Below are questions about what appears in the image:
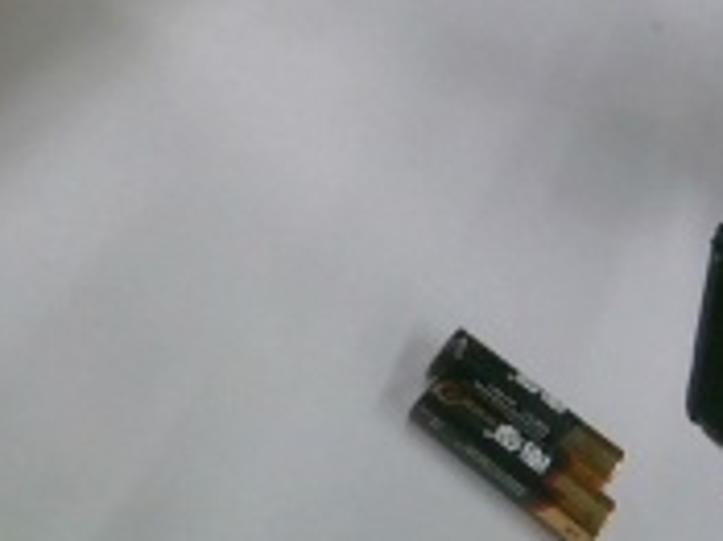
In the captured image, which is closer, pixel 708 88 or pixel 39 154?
pixel 39 154

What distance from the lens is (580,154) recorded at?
31.8 centimetres

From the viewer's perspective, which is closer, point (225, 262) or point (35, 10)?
point (225, 262)

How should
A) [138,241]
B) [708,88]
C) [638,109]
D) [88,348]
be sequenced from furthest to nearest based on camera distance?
[708,88], [638,109], [138,241], [88,348]

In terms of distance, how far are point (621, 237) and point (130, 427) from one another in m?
0.175

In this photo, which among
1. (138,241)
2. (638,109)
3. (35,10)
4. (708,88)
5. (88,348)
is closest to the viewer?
(88,348)

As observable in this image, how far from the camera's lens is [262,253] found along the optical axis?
0.784 ft

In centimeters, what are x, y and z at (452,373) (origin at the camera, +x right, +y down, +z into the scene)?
(2.1, 2.5, 22.8)

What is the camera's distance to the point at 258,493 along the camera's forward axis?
20.0 centimetres

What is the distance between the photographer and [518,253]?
27.7cm

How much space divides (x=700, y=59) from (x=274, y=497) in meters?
0.280

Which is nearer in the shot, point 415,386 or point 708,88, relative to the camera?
point 415,386

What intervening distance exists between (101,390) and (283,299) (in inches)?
2.17

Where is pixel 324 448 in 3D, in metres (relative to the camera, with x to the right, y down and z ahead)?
(-0.009, 0.041, 0.214)

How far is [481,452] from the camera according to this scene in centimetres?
21.8

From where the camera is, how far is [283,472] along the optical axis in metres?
0.205

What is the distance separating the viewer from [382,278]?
0.821 feet

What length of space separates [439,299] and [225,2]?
0.126 metres

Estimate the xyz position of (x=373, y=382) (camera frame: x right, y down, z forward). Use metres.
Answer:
(0.002, 0.028, 0.230)

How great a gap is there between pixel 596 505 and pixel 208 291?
10.4cm

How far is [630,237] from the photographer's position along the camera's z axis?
0.302 m

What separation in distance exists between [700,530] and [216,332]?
0.132 m

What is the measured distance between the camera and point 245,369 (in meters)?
0.217
